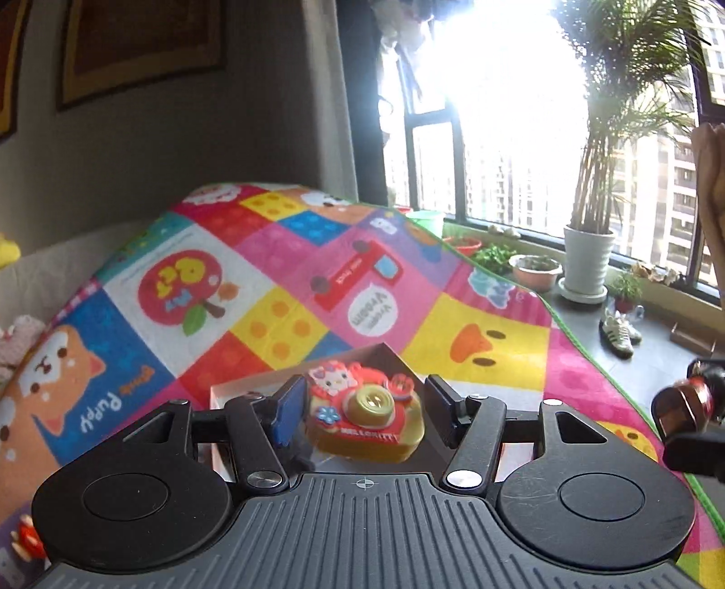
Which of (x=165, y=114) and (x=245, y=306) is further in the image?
(x=165, y=114)

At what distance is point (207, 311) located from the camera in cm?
42.6

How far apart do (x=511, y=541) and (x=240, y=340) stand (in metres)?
0.419

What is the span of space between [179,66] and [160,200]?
0.533 metres

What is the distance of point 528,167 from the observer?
7.317 feet

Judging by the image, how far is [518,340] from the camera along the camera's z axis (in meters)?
0.484

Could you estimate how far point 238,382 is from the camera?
32.5cm

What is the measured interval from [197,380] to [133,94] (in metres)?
1.185

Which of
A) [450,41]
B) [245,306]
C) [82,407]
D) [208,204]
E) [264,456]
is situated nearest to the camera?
[264,456]

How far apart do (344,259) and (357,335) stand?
126 mm

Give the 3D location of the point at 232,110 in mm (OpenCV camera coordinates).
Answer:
(-499, -721, 1080)

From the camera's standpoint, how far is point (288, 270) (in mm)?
493

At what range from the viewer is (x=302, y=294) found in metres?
0.479

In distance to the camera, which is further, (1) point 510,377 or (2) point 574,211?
(2) point 574,211

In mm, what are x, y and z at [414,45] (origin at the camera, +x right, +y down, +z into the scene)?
(354, -1776, 1868)

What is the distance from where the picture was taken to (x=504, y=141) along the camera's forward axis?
230.3 centimetres

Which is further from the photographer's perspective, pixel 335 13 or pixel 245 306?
pixel 335 13

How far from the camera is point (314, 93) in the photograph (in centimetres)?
66.3

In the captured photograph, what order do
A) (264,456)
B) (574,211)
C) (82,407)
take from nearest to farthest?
(264,456)
(82,407)
(574,211)

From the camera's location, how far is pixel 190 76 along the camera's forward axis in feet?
3.129

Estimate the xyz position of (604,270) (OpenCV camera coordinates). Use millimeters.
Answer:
(1342, -164, 1542)

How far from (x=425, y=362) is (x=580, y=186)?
177.0cm

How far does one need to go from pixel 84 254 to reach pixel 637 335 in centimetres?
226.0
